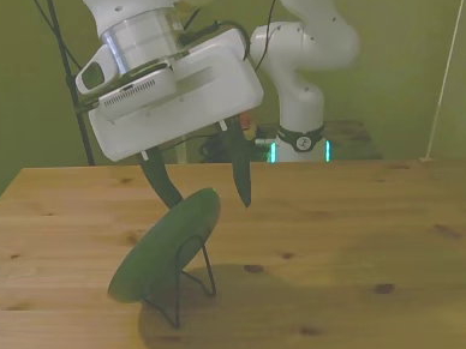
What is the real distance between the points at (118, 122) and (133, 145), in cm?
3.1
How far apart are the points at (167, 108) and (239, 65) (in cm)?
9.3
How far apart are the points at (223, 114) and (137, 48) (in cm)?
10.7
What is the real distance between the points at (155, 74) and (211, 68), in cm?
5.9
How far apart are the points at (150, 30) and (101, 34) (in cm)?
5.4
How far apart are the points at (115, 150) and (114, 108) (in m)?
0.05
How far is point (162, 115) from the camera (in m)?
0.50
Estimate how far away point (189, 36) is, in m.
0.48
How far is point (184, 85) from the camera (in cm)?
48.5
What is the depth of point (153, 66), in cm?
47.7
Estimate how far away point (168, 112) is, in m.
0.50
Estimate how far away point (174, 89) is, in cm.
49.0
